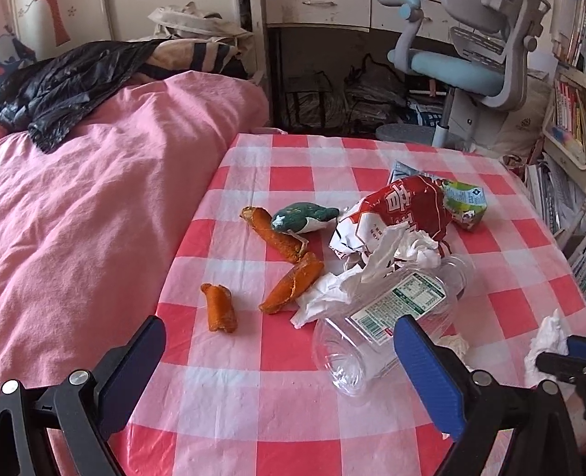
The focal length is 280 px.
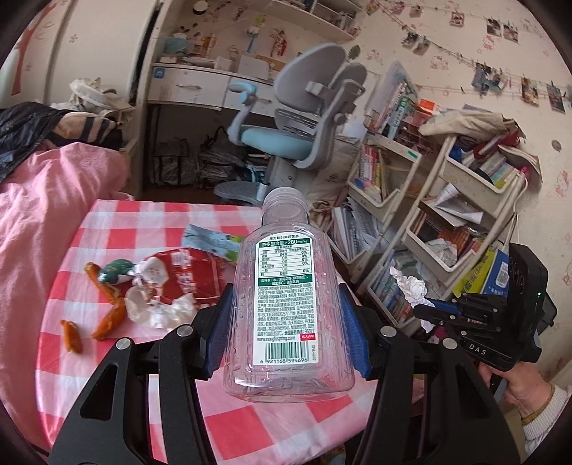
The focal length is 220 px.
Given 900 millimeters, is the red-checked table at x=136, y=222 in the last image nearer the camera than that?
yes
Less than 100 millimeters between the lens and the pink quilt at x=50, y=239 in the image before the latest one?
no
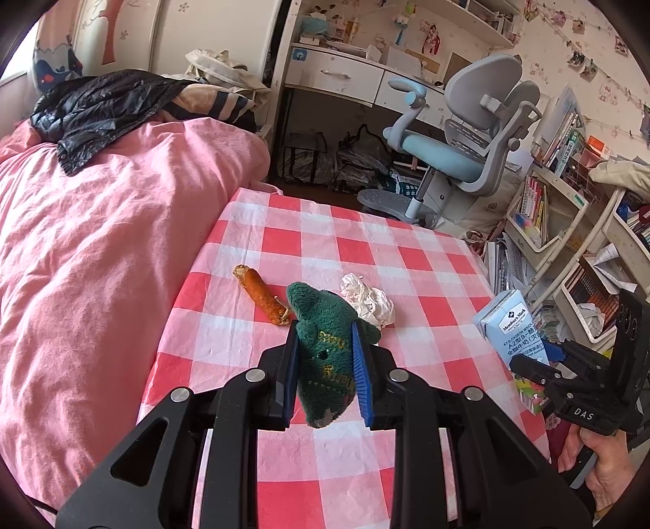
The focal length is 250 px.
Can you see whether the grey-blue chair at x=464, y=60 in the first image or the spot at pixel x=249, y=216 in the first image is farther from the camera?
the grey-blue chair at x=464, y=60 in the first image
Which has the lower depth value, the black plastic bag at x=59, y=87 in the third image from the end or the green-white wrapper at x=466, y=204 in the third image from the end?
the green-white wrapper
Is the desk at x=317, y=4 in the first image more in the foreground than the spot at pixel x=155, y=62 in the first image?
no
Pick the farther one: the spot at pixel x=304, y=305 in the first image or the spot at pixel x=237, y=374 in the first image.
the spot at pixel x=304, y=305 in the first image
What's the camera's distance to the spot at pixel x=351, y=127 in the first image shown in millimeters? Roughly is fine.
1413 millimeters
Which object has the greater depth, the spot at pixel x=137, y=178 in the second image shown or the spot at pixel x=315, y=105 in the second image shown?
the spot at pixel x=137, y=178 in the second image shown
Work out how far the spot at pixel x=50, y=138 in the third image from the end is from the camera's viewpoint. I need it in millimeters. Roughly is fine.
368 millimeters
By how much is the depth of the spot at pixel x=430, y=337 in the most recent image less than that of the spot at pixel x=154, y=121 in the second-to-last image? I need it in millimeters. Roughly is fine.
893 millimeters
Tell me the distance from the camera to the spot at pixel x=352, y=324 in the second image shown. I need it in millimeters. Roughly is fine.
88 millimeters
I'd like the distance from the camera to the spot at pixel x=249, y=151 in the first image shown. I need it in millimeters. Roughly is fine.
419 millimeters
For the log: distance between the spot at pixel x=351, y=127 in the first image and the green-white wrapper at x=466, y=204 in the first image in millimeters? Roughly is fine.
1252 millimeters
